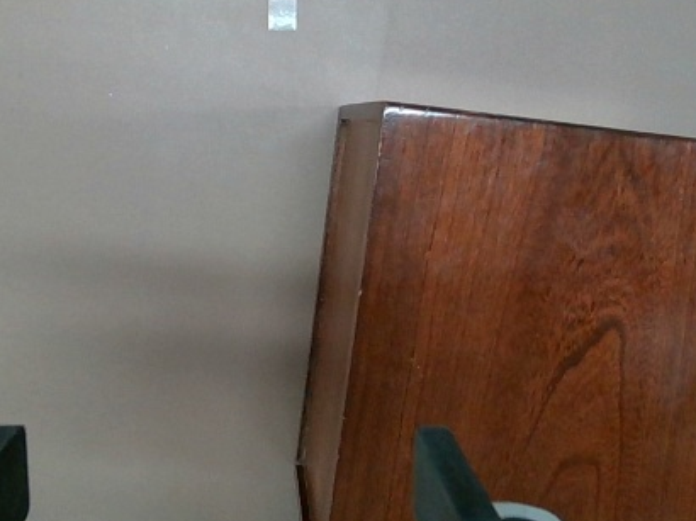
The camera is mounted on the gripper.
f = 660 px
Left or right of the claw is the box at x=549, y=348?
right
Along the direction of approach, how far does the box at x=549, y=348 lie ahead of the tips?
0.229 m
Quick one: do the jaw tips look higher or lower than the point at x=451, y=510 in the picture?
higher
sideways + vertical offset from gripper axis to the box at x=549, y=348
0.183 m to the right / 0.048 m down
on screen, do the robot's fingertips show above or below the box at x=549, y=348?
below
